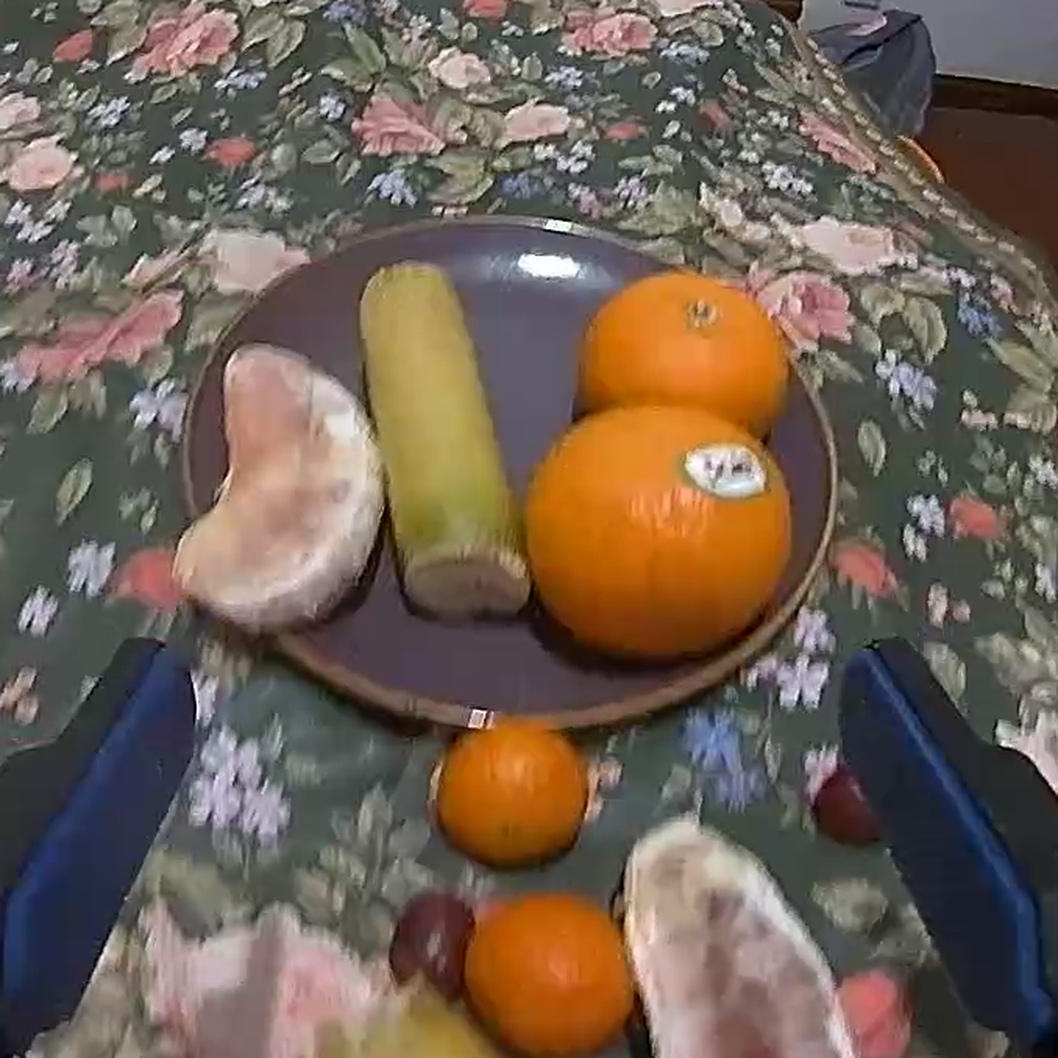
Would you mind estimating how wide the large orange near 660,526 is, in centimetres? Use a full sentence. A grasp on the large orange near 660,526 requires a jaw opening of about 6.4 centimetres.
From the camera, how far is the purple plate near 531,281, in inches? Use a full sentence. The camera is separated from the purple plate near 531,281 by 13.4 inches.
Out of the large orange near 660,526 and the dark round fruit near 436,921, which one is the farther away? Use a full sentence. Comparing the large orange near 660,526 with the dark round fruit near 436,921, the object at greater depth is the large orange.
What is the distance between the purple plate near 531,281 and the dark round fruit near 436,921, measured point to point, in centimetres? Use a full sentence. distance from the purple plate near 531,281 to the dark round fruit near 436,921 is roughly 22.0 centimetres
